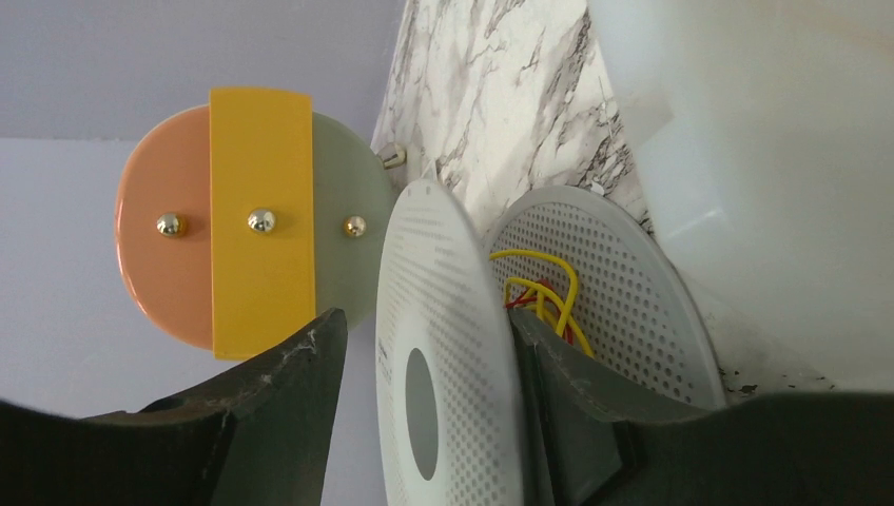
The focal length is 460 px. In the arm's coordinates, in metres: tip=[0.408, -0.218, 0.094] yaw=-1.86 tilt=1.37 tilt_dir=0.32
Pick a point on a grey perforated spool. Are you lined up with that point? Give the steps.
Grey perforated spool: pixel (635, 313)
Spot straight below the gripper: (449, 315)
Offset right in the picture ≈ 0.011 m
Offset up in the picture ≈ -0.001 m
Picture right, in the arm's axes = (cos(yaw), sin(yaw)) = (cos(-1.86), sin(-1.86)) = (-0.285, -0.958)
Picture up, in the arm's axes = (-sin(yaw), cos(yaw)) = (0.958, -0.285)
Move = offset right · picture right + offset up · picture up = 0.011 · (-0.285, -0.958) + (-0.001) · (0.958, -0.285) = (-0.004, -0.010) m
Target = tip + move = (0.408, -0.218) + (-0.004, -0.010) = (0.404, -0.228) m
Length of the move = √((-0.004)² + (-0.010)²) = 0.011 m
Lined up (within 0.02 m)? 0.011 < 0.02, so yes
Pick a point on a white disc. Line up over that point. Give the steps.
White disc: pixel (451, 413)
Spot straight below the gripper: (449, 315)
Offset right in the picture ≈ -0.002 m
Offset up in the picture ≈ -0.033 m
Picture right, in the arm's axes = (cos(yaw), sin(yaw)) = (cos(-1.86), sin(-1.86)) = (-0.285, -0.958)
Picture up, in the arm's axes = (-sin(yaw), cos(yaw)) = (0.958, -0.285)
Move = offset right · picture right + offset up · picture up = -0.002 · (-0.285, -0.958) + (-0.033) · (0.958, -0.285) = (-0.031, 0.011) m
Target = tip + move = (0.408, -0.218) + (-0.031, 0.011) = (0.377, -0.207) m
Length of the move = √((-0.031)² + 0.011²) = 0.033 m
Lined up before the move (within 0.02 m)? 0.033 ≥ 0.02, so no
